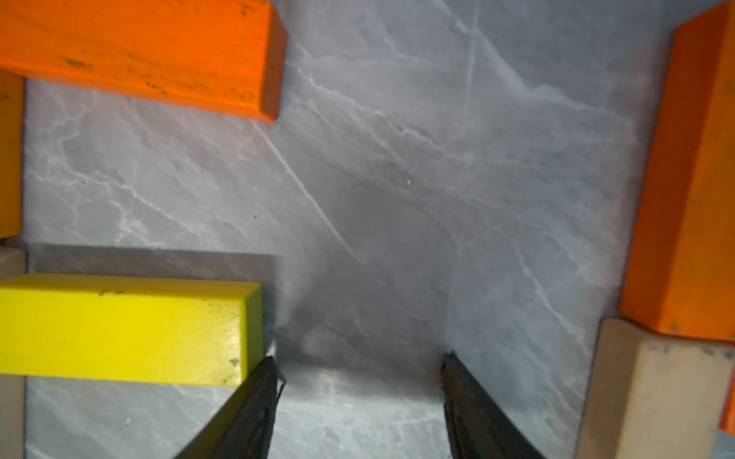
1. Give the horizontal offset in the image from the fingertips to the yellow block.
Looks like 8.4 cm left.
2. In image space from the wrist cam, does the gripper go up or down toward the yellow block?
Move up in the image.
